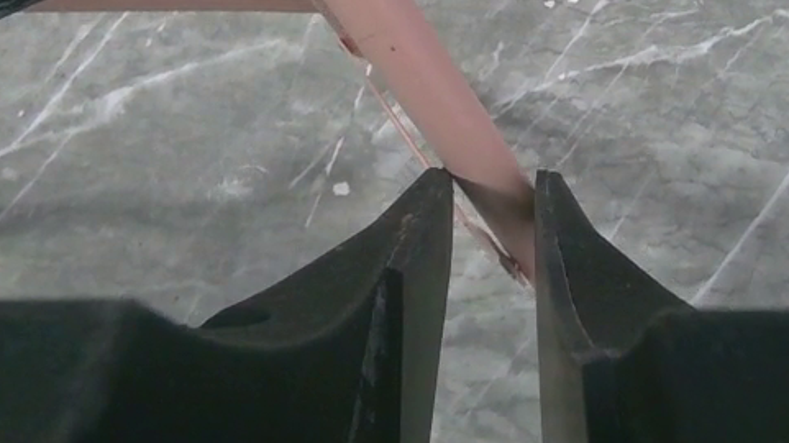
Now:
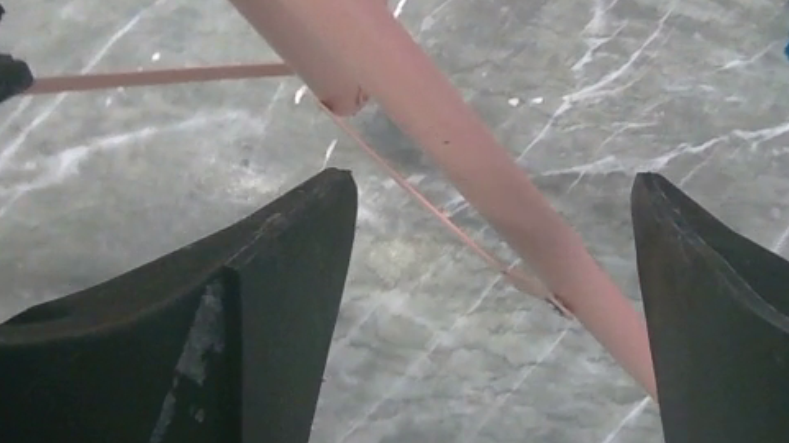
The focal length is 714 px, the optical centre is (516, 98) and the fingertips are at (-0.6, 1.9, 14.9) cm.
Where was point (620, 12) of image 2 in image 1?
out of view
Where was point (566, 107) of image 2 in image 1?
[603, 3]
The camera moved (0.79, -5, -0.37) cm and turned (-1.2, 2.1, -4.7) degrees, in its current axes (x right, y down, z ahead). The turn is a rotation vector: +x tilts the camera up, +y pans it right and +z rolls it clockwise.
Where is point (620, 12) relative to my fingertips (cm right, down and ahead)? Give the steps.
In image 1: out of view, so can't triangulate
Depth ~ 33.6 cm
Right of the camera = (x - centre x) * depth / focal length = (620 - 516) * 33.6 / 714 = 4.9 cm
Down from the camera = (y - centre y) * depth / focal length = (12 - 98) * 33.6 / 714 = -4.0 cm
Offset = (right, down, depth) - fingertips = (4.9, -4.0, 33.6) - (-0.6, 1.9, 14.9) = (5.5, -5.9, 18.7) cm
Between the fingers? no
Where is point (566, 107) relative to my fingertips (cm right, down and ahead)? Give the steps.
In image 1: (603, 3)
Lens distortion: small
Corrected for the turn = (603, 3) rotated by (1.2, -2.1, 4.7) degrees = (585, -5)
Disparity in y = -5 - 107 = -112 px
Pixels from centre = -5 - 98 = -103 px
Depth = (focal length * move down - pixels from centre * move ahead) / disparity = (714 * (-5) - (-103) * (-0.37)) / (-112) = (-3570 - 38.11) / (-112) = -3608.11 / (-112) = 32.2 cm
Right of the camera = (x - centre x) * depth / focal length = (566 - 516) * 32.2 / 714 = 2.3 cm
Down from the camera = (y - centre y) * depth / focal length = (107 - 98) * 32.2 / 714 = 0.4 cm
Offset = (right, down, depth) - fingertips = (2.3, 0.4, 32.2) - (-0.6, 1.9, 14.9) = (2.9, -1.5, 17.3) cm
Between the fingers? no
